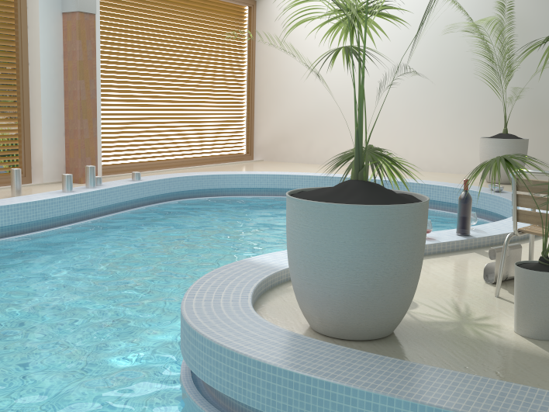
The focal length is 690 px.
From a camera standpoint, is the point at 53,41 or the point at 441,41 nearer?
the point at 53,41

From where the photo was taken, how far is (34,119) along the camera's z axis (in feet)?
28.4

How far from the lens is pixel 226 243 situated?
6576mm

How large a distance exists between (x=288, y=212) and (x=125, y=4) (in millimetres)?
8185

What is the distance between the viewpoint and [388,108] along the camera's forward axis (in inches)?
466

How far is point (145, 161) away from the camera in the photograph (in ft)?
36.2

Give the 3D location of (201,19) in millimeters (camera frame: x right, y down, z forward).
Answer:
(-1292, -3289, 12039)

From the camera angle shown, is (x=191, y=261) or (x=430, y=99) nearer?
(x=191, y=261)

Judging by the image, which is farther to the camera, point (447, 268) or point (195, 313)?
point (447, 268)

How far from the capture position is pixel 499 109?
35.8ft

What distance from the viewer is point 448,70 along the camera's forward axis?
11257 mm

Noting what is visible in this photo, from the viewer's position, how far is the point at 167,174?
958 centimetres

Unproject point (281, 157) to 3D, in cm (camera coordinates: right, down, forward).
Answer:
(12, -91, 1305)

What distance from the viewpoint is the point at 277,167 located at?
11934 mm

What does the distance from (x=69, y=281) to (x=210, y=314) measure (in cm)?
219

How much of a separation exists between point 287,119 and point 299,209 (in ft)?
32.6

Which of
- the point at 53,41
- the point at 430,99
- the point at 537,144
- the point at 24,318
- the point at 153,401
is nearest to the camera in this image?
the point at 153,401

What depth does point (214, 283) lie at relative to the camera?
12.4 feet

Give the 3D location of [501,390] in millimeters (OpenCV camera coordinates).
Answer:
(791, 645, 2452)

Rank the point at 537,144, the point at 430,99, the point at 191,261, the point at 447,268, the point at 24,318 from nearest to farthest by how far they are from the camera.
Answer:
the point at 24,318 → the point at 447,268 → the point at 191,261 → the point at 537,144 → the point at 430,99

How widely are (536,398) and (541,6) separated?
935 cm

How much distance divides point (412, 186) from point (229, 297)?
20.1 feet

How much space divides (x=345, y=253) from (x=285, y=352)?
0.51m
